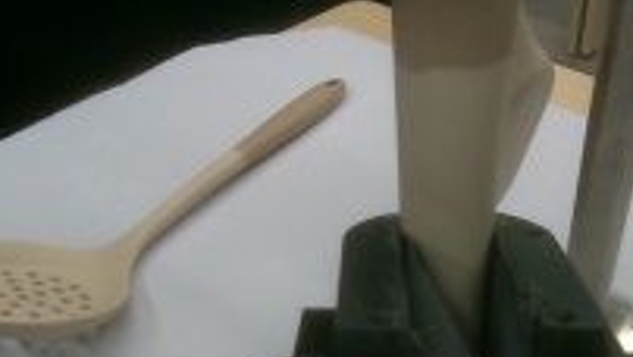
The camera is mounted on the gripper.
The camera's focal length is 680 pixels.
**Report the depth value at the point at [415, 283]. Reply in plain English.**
It's roughly 9.3 cm from the lens.

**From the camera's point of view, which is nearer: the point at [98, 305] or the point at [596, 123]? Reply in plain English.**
The closer one is the point at [596, 123].

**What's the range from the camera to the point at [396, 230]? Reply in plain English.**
10.4 cm, roughly.

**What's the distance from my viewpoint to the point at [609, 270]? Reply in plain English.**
Somewhere near 24.4 cm.

